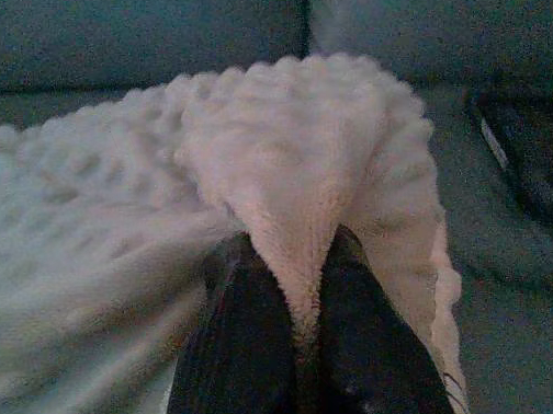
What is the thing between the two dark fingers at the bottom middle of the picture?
A pale, bumpy blanket

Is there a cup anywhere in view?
No, there isn't.

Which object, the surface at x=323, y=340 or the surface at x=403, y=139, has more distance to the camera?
surface at x=403, y=139

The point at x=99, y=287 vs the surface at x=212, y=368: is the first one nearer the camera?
no

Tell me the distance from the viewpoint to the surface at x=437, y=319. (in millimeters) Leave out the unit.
106

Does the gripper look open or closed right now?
It looks mostly closed, with a fold of soft fabric pinched between its fingers.

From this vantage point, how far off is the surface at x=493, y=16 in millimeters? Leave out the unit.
476

